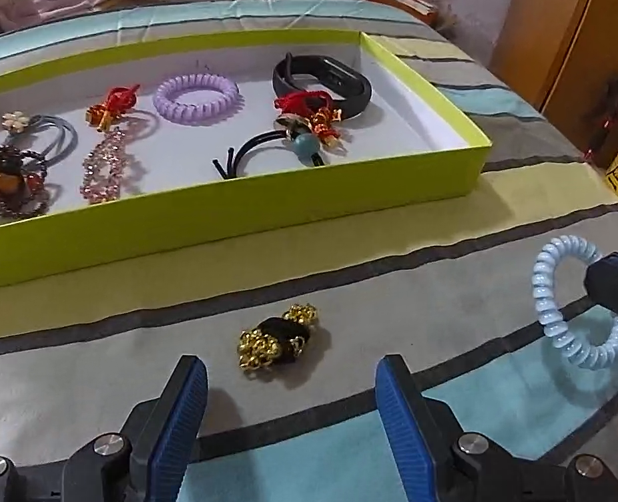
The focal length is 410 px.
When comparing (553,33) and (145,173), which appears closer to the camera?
(145,173)

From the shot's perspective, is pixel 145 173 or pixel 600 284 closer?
pixel 600 284

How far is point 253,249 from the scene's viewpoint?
0.546ft

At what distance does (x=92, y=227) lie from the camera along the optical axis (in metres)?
0.132

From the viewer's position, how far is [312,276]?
0.533 ft

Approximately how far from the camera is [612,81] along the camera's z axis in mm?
711

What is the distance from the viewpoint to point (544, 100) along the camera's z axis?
83.9 cm

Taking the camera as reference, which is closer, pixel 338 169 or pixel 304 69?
pixel 338 169

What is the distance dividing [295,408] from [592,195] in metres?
0.253

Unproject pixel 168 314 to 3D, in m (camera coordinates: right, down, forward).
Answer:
(-0.051, 0.023, 0.142)

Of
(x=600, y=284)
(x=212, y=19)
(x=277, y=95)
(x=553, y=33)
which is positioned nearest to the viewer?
(x=600, y=284)

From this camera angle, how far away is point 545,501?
6.1 centimetres

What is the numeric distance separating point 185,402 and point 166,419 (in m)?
0.012

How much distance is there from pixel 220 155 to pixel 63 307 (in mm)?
108

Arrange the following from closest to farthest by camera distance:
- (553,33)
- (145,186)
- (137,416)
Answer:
(137,416) → (145,186) → (553,33)

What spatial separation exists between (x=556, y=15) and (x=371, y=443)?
1101 millimetres

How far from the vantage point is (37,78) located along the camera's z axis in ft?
0.666

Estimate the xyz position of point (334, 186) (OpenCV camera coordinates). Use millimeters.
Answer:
(10, -26, 166)

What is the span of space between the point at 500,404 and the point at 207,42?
0.858 ft

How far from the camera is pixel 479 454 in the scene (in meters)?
0.072

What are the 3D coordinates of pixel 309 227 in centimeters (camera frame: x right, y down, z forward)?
(0.0, -1.0, 17.9)

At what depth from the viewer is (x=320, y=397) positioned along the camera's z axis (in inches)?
5.12

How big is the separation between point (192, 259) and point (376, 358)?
80 millimetres
